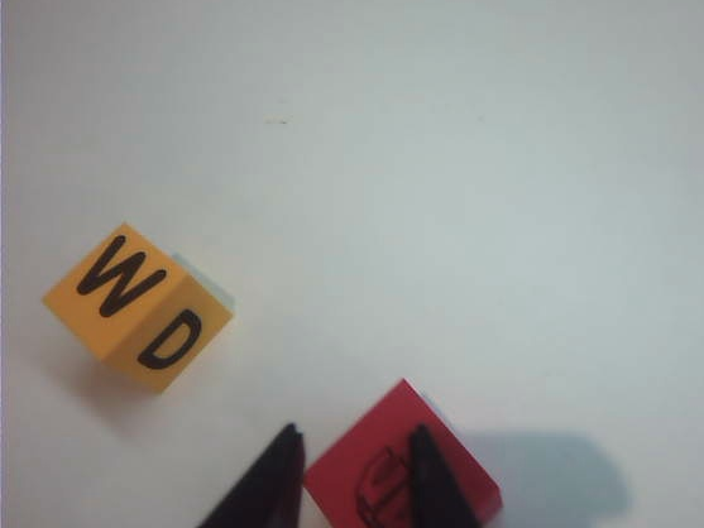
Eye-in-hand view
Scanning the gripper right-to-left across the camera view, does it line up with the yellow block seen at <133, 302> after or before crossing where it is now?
after
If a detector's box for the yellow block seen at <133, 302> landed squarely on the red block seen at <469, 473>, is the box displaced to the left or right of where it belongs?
right
